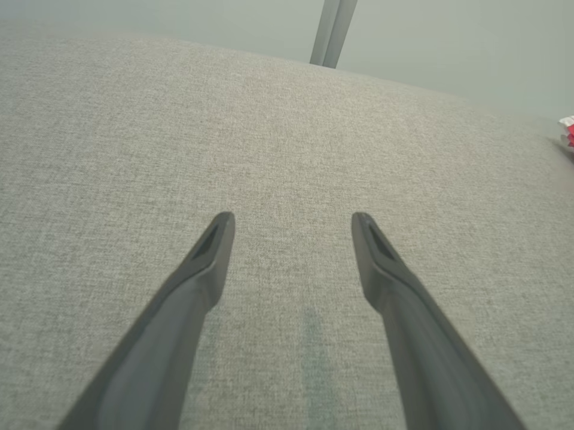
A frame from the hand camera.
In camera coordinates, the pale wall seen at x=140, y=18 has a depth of 58.1 cm.
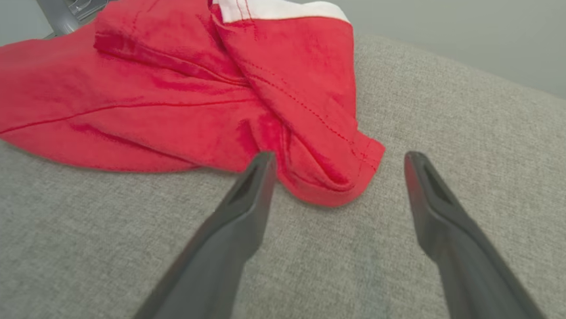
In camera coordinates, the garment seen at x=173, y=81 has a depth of 16.9 cm.
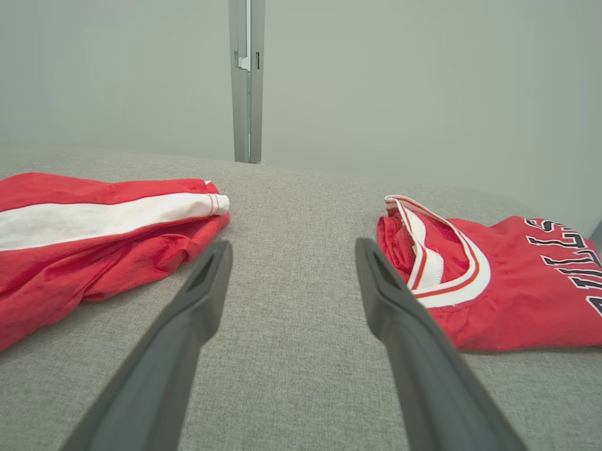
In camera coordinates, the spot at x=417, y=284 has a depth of 24.7 cm.
